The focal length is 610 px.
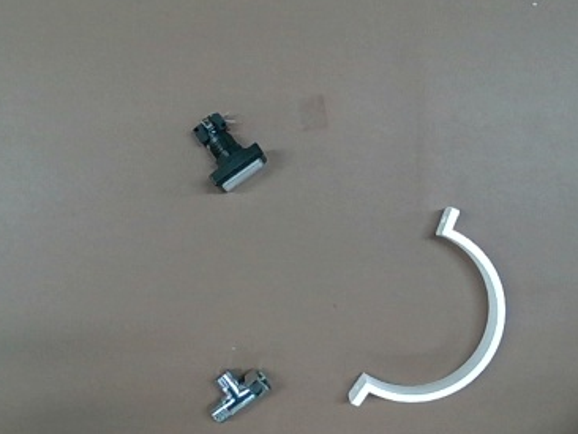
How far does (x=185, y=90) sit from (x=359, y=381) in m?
0.304

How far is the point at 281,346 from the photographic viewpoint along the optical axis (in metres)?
0.553

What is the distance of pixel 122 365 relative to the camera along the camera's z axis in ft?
1.808

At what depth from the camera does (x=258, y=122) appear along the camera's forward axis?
55.5cm

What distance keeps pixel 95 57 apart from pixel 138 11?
5.6 cm

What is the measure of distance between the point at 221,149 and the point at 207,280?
0.118 metres

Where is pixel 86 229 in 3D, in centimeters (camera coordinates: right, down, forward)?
(-18.5, 1.2, 55.2)

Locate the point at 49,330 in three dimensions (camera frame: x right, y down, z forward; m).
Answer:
(-0.222, 0.105, 0.551)

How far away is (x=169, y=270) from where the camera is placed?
553mm

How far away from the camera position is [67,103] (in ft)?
1.814

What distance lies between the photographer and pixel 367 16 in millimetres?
557

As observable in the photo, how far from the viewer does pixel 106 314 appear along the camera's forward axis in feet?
1.809

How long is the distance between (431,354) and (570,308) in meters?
0.131

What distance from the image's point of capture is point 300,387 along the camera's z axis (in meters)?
0.553

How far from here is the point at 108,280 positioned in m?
0.552

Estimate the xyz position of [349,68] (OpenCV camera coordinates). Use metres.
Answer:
(0.053, -0.130, 0.556)

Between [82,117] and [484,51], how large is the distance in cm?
36.1

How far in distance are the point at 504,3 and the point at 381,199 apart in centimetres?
20.1
